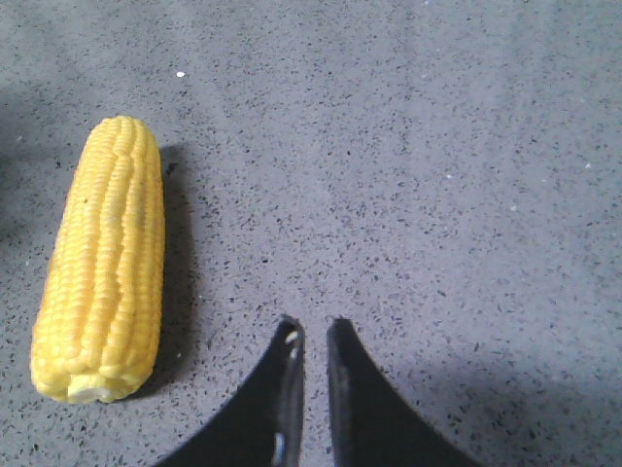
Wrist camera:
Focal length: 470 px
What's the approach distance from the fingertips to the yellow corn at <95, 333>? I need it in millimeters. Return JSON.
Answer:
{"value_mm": 61}
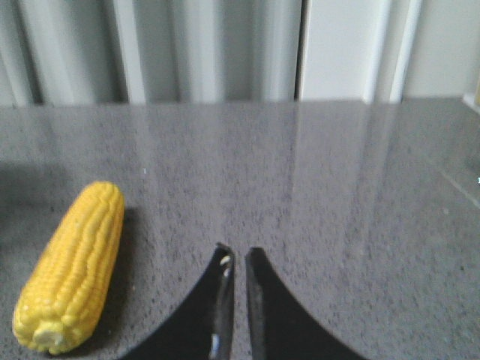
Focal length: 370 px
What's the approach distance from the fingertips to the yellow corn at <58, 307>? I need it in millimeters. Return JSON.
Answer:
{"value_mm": 74}
